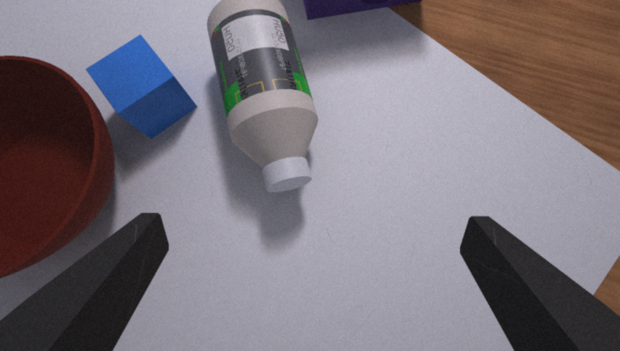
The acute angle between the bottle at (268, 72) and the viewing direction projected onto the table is 12 deg.
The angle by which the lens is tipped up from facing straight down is 15 deg.
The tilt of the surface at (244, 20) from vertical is 88 deg.
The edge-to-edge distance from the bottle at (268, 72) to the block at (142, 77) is 2.6 cm.
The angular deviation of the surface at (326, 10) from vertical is 0 deg.
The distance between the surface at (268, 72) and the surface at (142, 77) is 8.9 cm.
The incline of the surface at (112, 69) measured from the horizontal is 0 deg.
